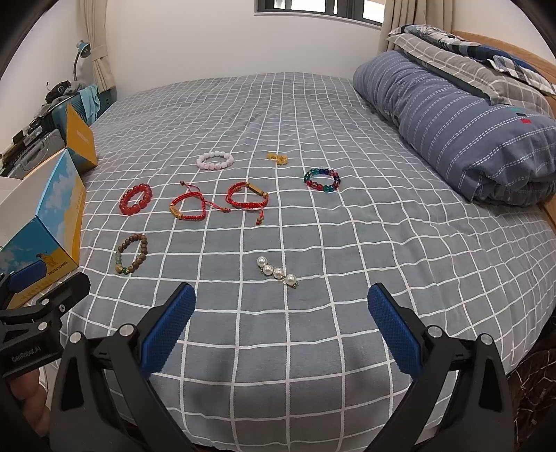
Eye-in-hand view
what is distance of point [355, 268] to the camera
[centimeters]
23.7 centimeters from the camera.
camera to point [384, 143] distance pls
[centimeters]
It's 50.0 centimeters away.
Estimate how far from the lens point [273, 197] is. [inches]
Roughly 12.5 inches.
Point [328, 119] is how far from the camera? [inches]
Point [328, 119] sits about 24.0 inches away.
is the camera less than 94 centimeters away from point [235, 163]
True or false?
True.
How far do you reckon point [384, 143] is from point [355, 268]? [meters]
roughly 0.422 meters
